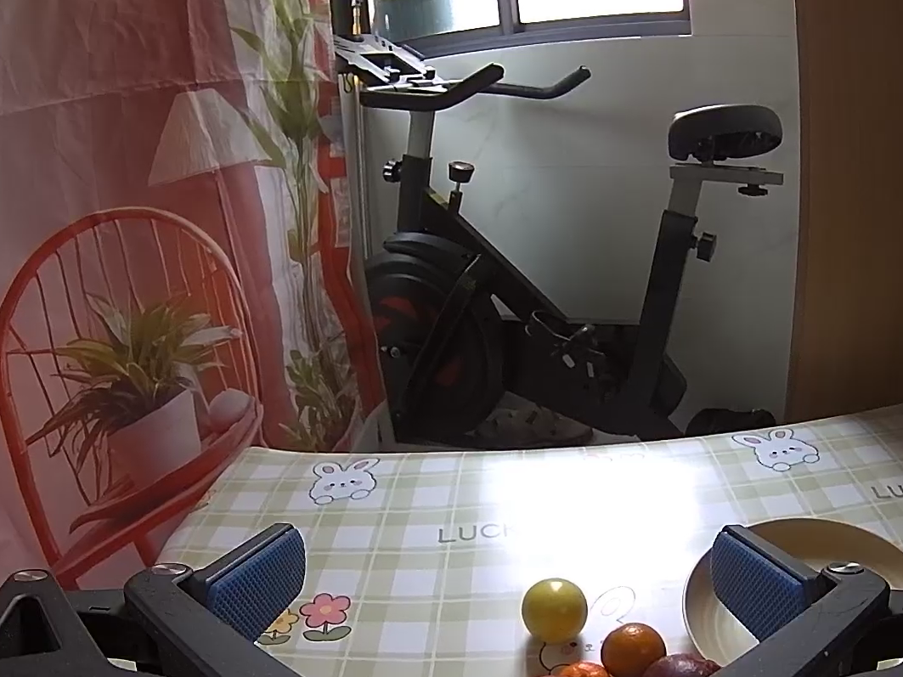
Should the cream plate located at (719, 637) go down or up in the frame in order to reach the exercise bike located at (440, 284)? up
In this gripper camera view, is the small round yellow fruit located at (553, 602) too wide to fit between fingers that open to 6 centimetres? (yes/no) No
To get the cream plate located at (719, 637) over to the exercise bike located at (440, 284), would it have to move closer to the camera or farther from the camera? farther
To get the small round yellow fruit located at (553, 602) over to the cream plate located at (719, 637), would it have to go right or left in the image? right
